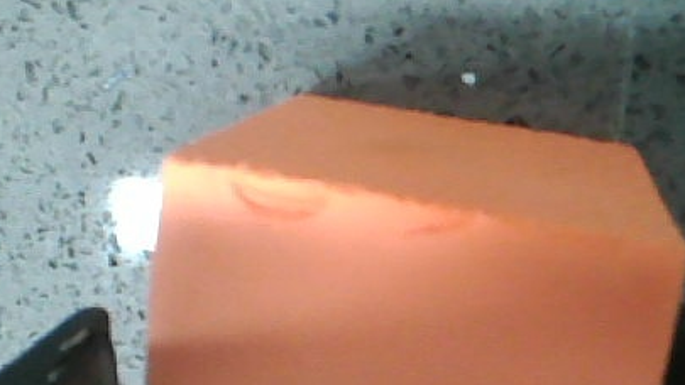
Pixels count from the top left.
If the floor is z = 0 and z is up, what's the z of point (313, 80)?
0 millimetres.
